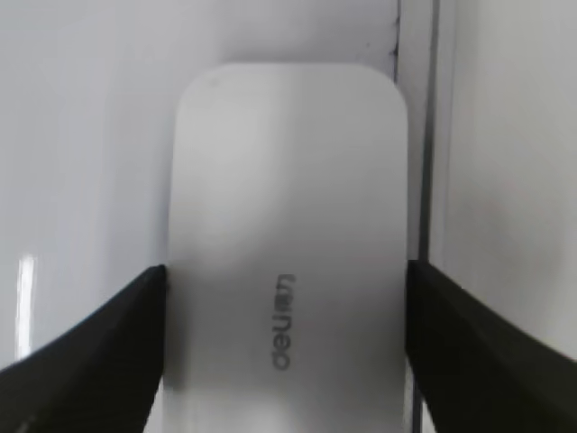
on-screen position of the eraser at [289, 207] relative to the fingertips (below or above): above
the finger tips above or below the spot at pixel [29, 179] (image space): below
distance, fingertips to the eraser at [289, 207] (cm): 2.6
